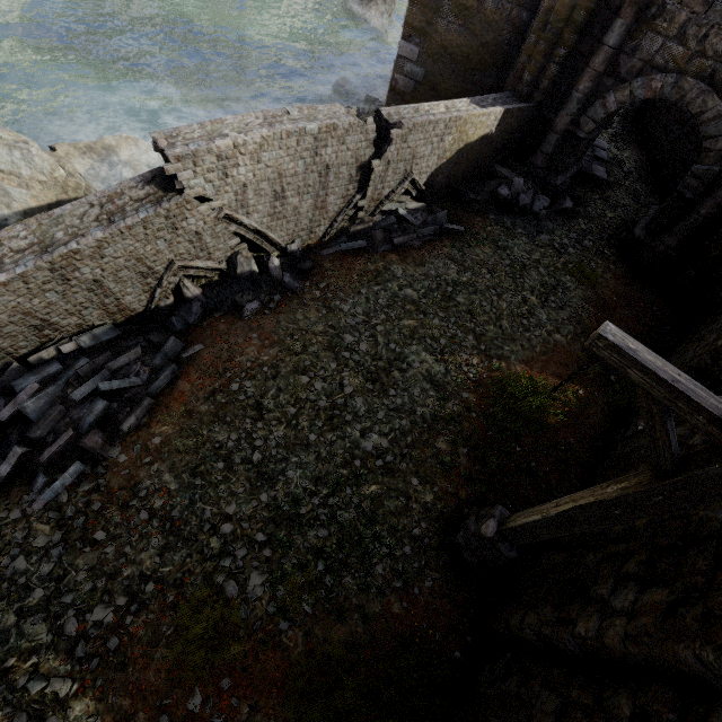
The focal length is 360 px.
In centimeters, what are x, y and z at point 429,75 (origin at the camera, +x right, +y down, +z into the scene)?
(228, -955, 1205)

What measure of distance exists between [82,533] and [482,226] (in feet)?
38.0

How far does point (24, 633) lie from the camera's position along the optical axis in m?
4.87

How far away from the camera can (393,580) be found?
584 centimetres

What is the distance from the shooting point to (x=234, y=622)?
511 centimetres

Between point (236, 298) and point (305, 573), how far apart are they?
571cm

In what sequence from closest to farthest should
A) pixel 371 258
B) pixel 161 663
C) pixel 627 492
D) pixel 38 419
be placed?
1. pixel 627 492
2. pixel 161 663
3. pixel 38 419
4. pixel 371 258

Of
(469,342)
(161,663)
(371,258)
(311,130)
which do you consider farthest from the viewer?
(371,258)

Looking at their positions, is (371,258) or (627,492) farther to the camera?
(371,258)

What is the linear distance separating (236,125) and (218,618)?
8223 millimetres

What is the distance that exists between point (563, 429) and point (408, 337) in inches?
147

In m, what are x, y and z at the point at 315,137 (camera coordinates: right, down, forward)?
(-0.93, -4.54, 7.32)

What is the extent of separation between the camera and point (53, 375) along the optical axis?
21.1 ft

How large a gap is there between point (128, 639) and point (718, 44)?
1583 cm

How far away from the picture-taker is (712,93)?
8.35 m

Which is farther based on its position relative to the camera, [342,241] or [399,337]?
[342,241]

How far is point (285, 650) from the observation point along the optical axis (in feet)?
17.0

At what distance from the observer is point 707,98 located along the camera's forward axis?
8.45 meters

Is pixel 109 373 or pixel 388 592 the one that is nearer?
pixel 388 592

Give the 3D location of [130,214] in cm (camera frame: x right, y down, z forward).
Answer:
(-404, -256, 633)

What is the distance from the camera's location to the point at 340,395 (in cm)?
731

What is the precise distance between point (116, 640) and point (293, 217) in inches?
322

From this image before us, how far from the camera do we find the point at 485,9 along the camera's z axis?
34.3 feet
